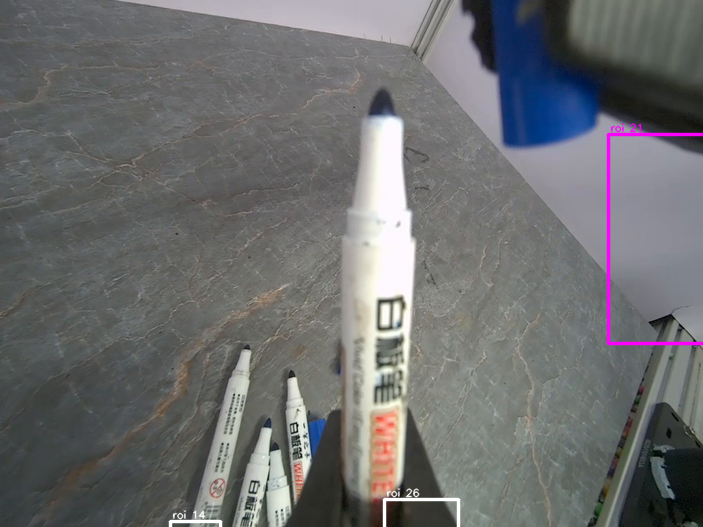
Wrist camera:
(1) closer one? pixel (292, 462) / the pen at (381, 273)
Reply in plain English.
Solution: Out of pixel (292, 462) and the pen at (381, 273), closest to the camera is the pen at (381, 273).
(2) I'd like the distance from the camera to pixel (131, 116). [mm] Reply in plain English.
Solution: Along the camera's viewing axis, pixel (131, 116) is 290 millimeters out.
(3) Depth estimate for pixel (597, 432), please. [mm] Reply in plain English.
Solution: The camera sees pixel (597, 432) at a depth of 308 millimeters.
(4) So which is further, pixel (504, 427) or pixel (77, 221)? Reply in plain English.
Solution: Between pixel (504, 427) and pixel (77, 221), the one lying at greater depth is pixel (504, 427).
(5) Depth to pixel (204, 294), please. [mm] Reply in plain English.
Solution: Looking through the camera, pixel (204, 294) is about 234 millimeters away.
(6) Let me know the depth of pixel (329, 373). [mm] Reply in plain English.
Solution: In this image, the depth of pixel (329, 373) is roughly 239 millimeters.
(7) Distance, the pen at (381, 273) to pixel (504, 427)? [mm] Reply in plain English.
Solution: Pixel (504, 427) lies at a distance from the pen at (381, 273) of about 295 millimeters.
